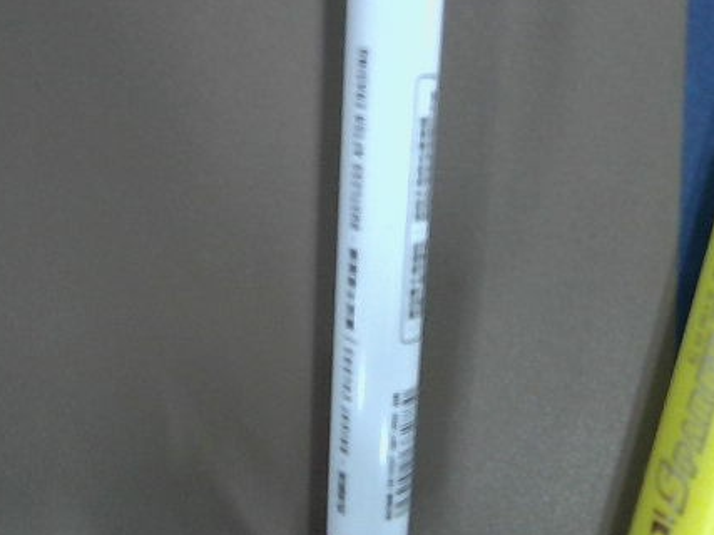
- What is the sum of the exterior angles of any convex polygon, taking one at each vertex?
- The exterior angles of any convex polygon sum to 360 degrees.
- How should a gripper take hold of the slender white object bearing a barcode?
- Gently, across its narrow sides.
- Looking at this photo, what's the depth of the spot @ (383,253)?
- 13.0 cm.
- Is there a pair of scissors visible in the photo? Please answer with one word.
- No
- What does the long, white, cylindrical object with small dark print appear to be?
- It appears to be a pen or a marker.
